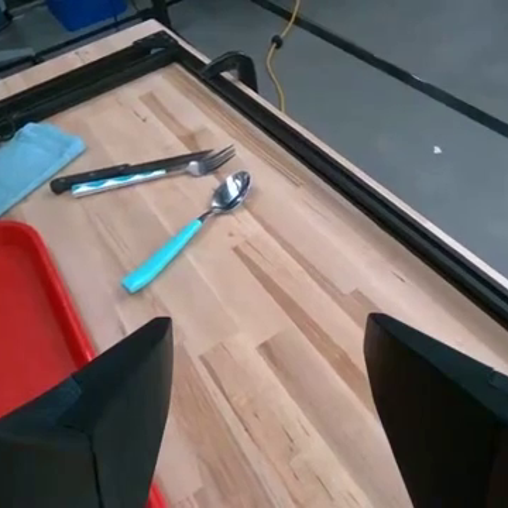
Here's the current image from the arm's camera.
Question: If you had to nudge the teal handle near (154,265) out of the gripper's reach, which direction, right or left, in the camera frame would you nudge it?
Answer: left

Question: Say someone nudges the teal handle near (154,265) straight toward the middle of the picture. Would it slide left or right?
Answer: right

